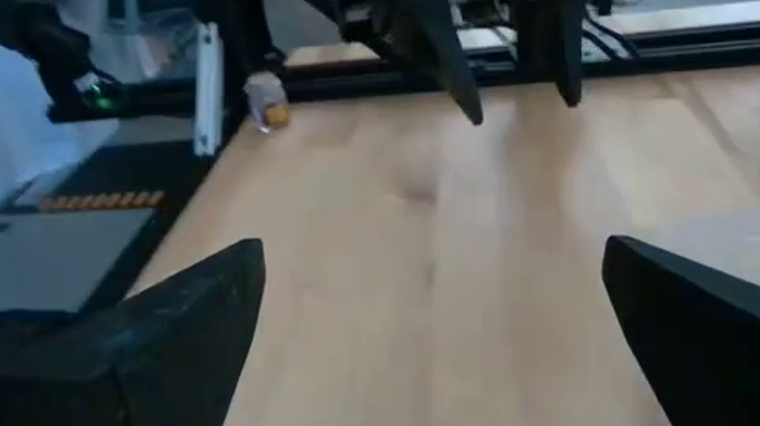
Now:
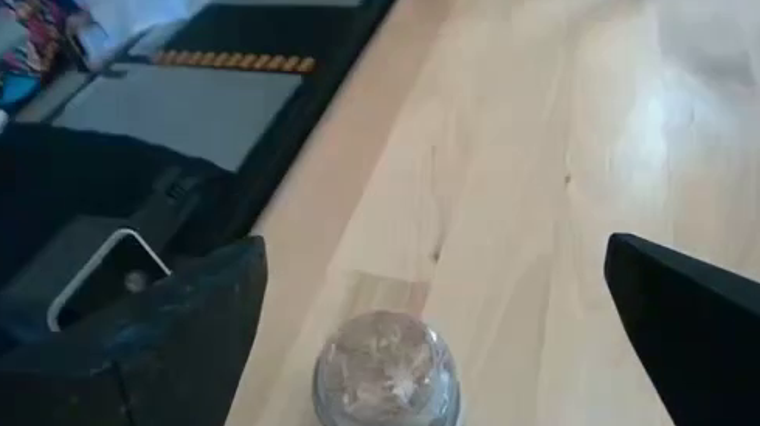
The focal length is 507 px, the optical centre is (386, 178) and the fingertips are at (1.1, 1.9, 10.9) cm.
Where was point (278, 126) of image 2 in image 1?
[125, 259]
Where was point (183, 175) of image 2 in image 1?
[23, 325]
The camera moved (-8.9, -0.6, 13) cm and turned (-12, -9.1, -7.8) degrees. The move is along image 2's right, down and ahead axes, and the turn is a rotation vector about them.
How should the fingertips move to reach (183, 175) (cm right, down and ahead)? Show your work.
In image 1: (23, 325)
Lens distortion: too large to triangulate
Estimated depth ≈ 22.8 cm
Right of the camera = (x − centre x) × depth ÷ focal length = (183 − 386) × 22.8 ÷ 507 = -9.1 cm
Down from the camera = (y − centre y) × depth ÷ focal length = (175 − 178) × 22.8 ÷ 507 = -0.1 cm
Offset = (right, down, depth) − fingertips = (-9.1, -0.1, 22.8) − (1.1, 1.9, 10.9) = (-10.2, -2.0, 11.9) cm
Between the fingers? no
